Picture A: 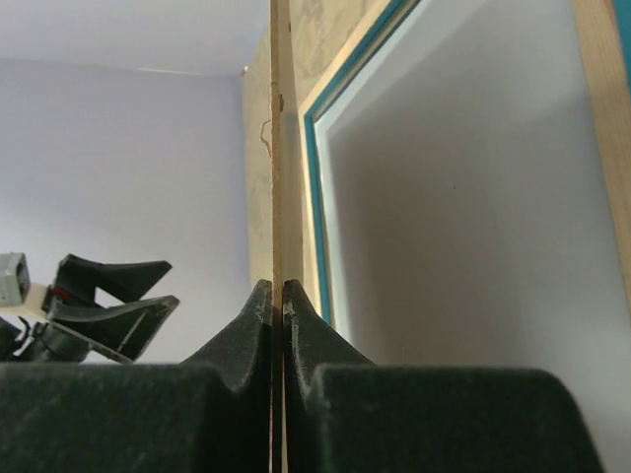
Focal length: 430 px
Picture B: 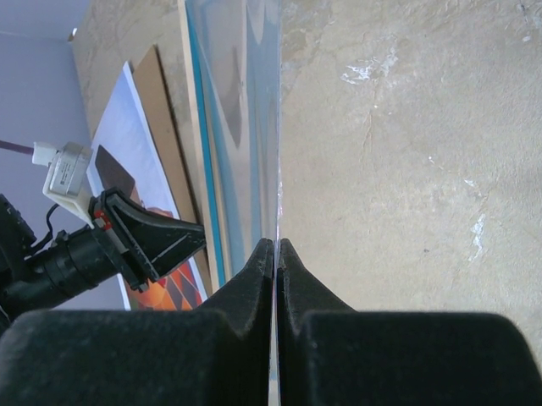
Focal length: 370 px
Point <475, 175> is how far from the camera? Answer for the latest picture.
21.0 cm, roughly.
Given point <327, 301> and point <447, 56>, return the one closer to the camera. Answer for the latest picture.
Point <327, 301> is nearer.
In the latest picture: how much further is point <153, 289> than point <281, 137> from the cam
Roughly 25.3 cm farther from the camera.
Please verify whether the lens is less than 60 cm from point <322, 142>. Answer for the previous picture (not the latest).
yep
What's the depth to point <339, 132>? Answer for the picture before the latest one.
Looks like 41.9 cm.
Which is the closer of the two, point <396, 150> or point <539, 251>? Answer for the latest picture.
Point <539, 251>, by the look of it.
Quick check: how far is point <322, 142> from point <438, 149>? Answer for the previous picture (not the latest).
They're about 19.1 cm apart.
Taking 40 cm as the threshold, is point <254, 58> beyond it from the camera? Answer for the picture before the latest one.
yep
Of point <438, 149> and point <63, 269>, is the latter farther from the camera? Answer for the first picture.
yep
